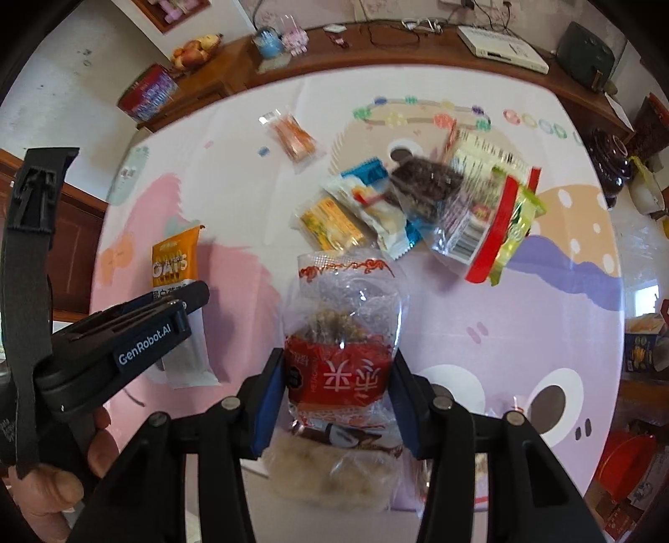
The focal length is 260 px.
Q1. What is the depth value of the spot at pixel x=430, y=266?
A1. Close to 162 mm.

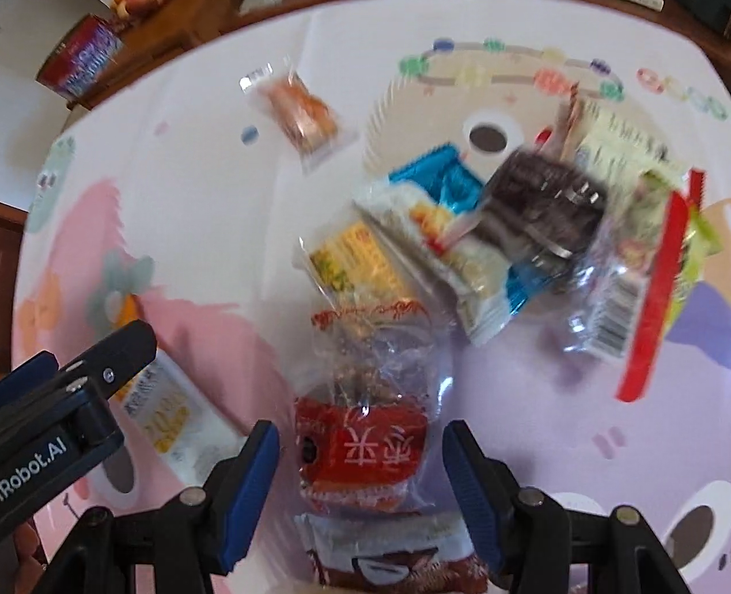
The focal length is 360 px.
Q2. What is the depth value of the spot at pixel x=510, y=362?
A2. Close to 128 mm.

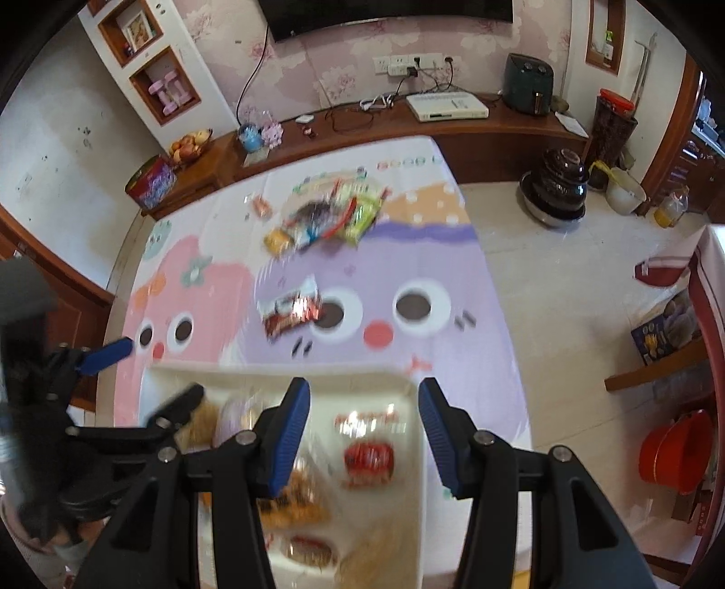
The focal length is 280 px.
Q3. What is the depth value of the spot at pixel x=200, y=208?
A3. Close to 486 mm.

